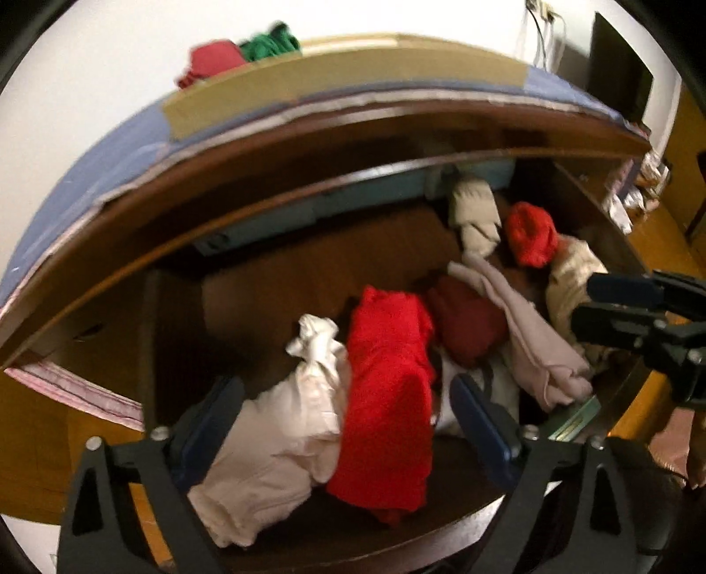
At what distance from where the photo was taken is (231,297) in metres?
0.25

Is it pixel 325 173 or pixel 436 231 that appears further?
pixel 436 231

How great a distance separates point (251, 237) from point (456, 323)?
0.22 m

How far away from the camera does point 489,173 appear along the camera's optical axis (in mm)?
271

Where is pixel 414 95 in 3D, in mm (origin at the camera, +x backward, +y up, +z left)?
(-116, 114, -37)

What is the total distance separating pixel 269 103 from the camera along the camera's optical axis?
0.13m

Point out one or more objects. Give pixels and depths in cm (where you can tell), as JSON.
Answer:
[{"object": "flat cardboard box", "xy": [344, 75], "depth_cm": 12.8}, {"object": "pale mauve garment", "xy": [530, 336], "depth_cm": 13.0}, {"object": "bright red garment", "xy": [388, 398]}, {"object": "open dark wooden drawer", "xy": [283, 274], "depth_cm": 26.3}, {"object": "dark screen", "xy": [618, 66]}, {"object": "blue cloth", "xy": [110, 150]}]

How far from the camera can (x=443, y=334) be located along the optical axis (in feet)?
0.54

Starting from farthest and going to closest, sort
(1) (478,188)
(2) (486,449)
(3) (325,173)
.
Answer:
1. (1) (478,188)
2. (3) (325,173)
3. (2) (486,449)

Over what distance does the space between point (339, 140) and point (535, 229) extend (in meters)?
0.20

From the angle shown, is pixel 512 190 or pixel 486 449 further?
pixel 512 190

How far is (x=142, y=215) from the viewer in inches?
4.54

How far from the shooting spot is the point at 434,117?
0.13m

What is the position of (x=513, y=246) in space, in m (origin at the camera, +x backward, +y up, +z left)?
(-0.234, 0.054, -0.169)

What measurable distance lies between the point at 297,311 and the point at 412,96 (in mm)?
195

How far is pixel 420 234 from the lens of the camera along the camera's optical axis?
27.7cm

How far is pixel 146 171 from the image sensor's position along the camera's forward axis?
4.03 inches

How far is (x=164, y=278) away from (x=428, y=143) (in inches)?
8.54
